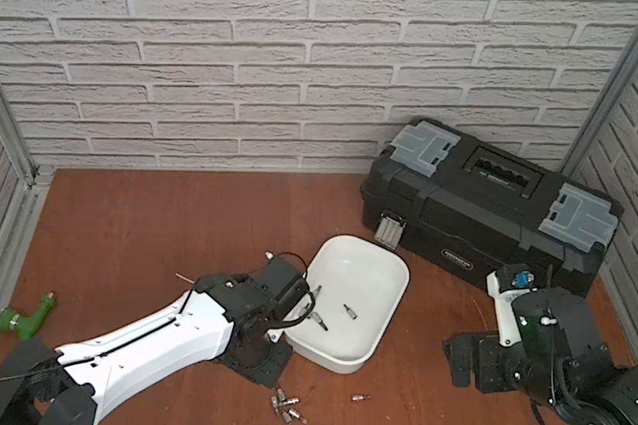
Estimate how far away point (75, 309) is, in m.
1.010
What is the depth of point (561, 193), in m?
0.956
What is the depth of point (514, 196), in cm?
95.9
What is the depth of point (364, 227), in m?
1.112
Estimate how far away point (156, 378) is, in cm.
53.9
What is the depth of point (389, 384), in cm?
92.4
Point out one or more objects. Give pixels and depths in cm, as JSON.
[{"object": "green toy drill", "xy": [30, 328], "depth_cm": 97.2}, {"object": "black plastic toolbox", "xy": [557, 233], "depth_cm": 90.1}]
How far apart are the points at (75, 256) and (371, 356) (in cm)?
58.8
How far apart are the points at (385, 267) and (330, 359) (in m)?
0.221
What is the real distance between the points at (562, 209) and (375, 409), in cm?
45.1
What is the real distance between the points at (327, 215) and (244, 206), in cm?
17.3
